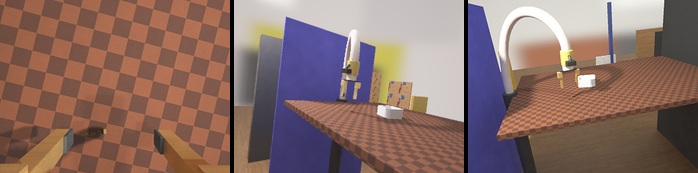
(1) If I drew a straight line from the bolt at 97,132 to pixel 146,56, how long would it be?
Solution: 4.8 inches.
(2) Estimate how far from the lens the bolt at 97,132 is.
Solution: 7.5 inches.
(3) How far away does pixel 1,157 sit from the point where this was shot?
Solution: 7.6 inches.
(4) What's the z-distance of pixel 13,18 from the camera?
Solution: 7.3 inches.
